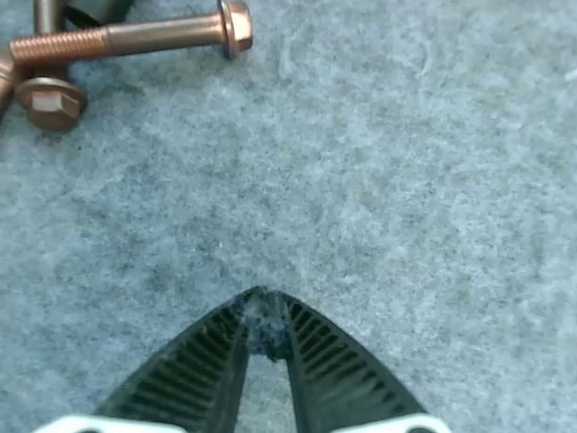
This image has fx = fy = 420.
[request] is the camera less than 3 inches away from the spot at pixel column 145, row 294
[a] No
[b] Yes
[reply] [a]
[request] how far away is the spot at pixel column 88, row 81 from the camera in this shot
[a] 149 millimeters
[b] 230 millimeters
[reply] [a]
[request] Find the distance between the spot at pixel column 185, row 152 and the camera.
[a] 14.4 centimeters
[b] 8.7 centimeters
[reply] [a]
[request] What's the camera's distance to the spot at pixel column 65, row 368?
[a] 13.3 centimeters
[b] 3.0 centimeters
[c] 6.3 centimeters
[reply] [a]
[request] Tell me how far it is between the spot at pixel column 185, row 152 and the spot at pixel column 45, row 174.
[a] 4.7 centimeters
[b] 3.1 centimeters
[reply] [a]
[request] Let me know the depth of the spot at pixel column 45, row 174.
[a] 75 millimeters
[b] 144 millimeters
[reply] [b]
